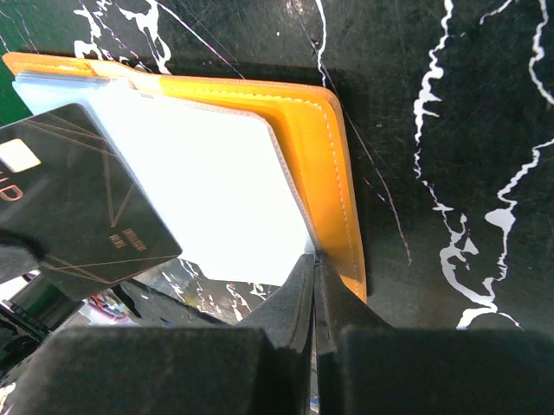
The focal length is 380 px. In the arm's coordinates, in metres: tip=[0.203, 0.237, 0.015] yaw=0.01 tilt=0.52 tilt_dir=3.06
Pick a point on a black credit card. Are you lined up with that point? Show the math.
Black credit card: pixel (44, 185)
Spot straight below the gripper: (319, 251)
Gap right in the image: about -0.094 m
Gap up in the image: about 0.028 m
Image right, in the arm's axes = (cos(yaw), sin(yaw)) = (cos(0.01), sin(0.01)) = (1.000, 0.010)
Image up, in the arm's axes = (-sin(yaw), cos(yaw)) = (-0.010, 1.000)
Move = gap right * image right + gap up * image up = -0.094 * (1.000, 0.010) + 0.028 * (-0.010, 1.000) = (-0.094, 0.027) m
Target = tip + move = (0.203, 0.237) + (-0.094, 0.027) = (0.109, 0.264) m
Length of the move = sqrt((-0.094)^2 + 0.027^2) = 0.098 m
Lined up (within 0.02 m)? 0.098 >= 0.02, so no
